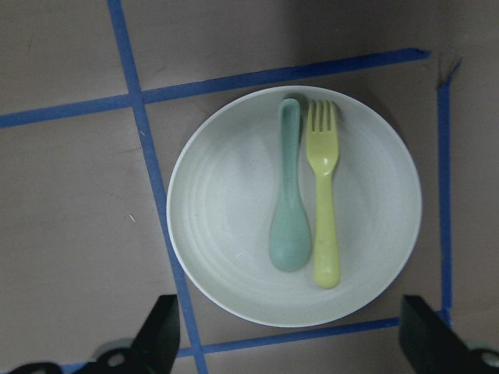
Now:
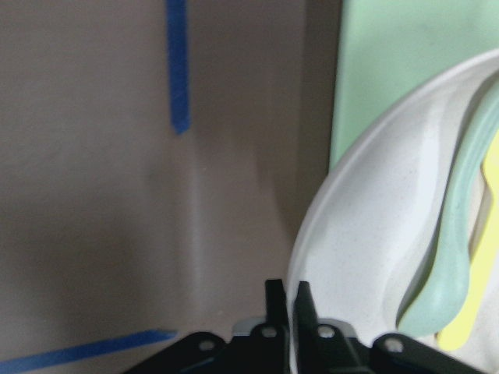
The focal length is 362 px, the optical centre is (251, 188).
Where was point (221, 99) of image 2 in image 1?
out of view
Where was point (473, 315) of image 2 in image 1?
out of view
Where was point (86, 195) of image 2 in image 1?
out of view
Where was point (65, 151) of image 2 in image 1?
out of view
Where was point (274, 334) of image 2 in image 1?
on the gripper
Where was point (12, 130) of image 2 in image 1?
out of view
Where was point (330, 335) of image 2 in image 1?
on the gripper
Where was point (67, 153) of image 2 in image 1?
out of view
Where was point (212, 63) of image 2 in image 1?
out of view
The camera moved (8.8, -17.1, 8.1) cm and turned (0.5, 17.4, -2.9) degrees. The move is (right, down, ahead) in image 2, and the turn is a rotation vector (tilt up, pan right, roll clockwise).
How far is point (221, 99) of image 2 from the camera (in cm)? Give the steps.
In image 1: out of view, so can't triangulate
Depth ≈ 19.9 cm
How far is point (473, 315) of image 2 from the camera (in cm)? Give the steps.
In image 1: out of view, so can't triangulate
Depth ≈ 20.0 cm
